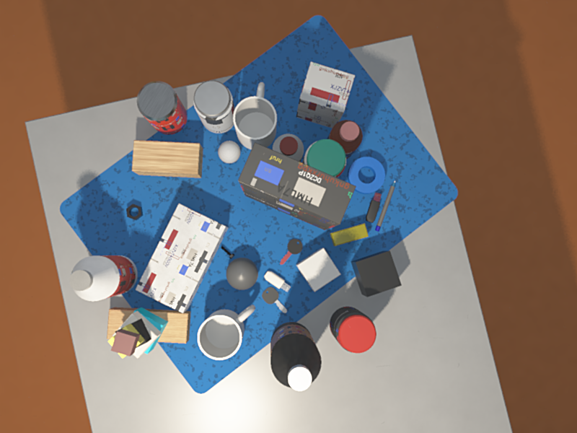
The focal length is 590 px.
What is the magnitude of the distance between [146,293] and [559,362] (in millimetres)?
1421

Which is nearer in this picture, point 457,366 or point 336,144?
point 336,144

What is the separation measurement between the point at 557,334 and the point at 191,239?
1359mm

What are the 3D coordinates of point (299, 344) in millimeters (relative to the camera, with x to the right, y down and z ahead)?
(16, 186, 862)

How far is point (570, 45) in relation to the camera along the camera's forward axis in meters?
1.92

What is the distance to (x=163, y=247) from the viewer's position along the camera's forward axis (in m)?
1.01

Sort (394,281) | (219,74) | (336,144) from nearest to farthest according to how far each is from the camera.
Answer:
(336,144) → (394,281) → (219,74)

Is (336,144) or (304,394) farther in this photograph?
(304,394)

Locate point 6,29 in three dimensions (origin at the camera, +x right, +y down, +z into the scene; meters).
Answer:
(-0.885, -0.586, 1.864)

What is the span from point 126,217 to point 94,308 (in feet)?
0.56

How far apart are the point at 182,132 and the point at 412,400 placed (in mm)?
639

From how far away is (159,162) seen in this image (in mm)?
1019

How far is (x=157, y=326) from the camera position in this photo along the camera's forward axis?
0.97m

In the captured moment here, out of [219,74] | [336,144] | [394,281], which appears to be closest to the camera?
[336,144]

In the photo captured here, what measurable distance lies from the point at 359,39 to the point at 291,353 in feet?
4.33

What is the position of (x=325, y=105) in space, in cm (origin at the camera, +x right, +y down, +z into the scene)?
(6.0, -17.9, 96.0)

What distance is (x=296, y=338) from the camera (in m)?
0.88

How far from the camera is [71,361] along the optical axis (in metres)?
1.81

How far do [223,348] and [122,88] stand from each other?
3.625 feet

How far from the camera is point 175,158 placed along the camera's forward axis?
1021 mm

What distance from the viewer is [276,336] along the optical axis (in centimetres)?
96.8

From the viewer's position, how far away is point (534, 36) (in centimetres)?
191.5
